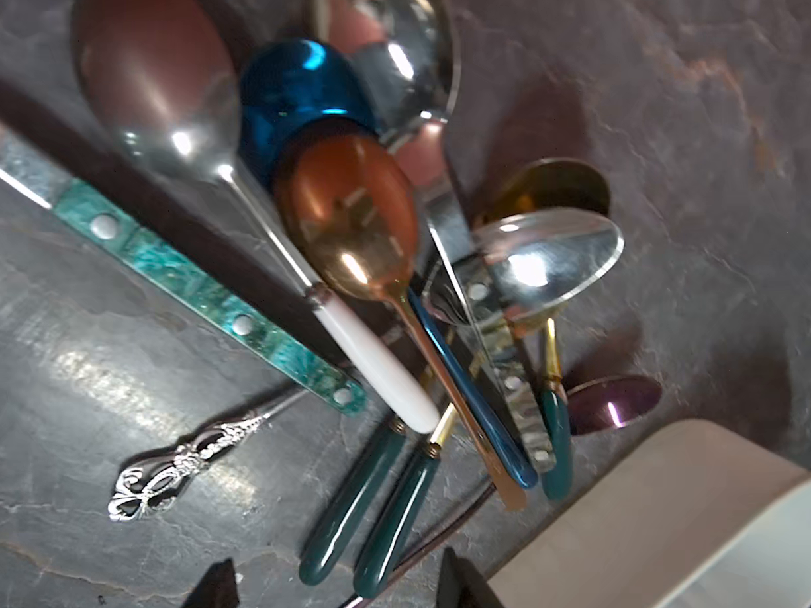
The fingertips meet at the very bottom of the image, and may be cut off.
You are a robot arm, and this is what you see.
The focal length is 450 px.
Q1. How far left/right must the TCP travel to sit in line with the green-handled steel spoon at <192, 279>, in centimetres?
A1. 4.4 cm left

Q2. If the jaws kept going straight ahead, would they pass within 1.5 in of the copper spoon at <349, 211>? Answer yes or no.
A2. no

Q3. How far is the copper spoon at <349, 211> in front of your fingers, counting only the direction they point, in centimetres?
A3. 6.2 cm

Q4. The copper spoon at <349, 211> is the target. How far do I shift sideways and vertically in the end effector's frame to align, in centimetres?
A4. 0.2 cm right and 6.0 cm up

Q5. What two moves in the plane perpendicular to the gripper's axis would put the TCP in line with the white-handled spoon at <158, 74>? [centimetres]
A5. 4.3 cm left and 9.1 cm up

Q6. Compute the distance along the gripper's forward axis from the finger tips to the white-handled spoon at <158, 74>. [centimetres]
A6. 5.8 cm

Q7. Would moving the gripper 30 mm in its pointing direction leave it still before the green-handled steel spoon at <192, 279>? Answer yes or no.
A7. yes

